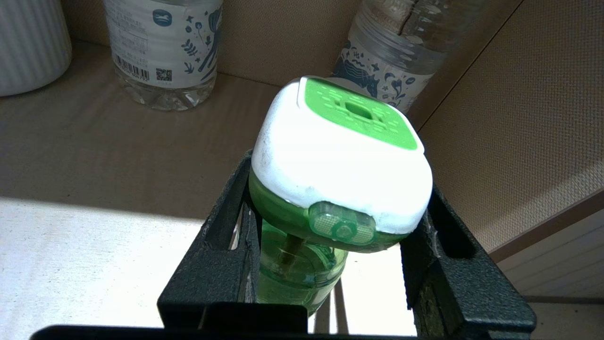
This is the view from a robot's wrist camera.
Estimate depth: point (x=461, y=296).
1) 13 cm 2) 24 cm 3) 7 cm 4) 4 cm

3

What depth would a depth sensor at the camera report for point (x=475, y=72)?
1) 22 cm 2) 9 cm 3) 5 cm 4) 14 cm

1

Measure the straight-line distance from point (x=461, y=296) to point (x=138, y=292).
1) 14 cm 2) 7 cm

1

Depth check: which is nearer the camera, point (x=245, y=67) or point (x=138, y=292)?
1) point (x=245, y=67) 2) point (x=138, y=292)

2

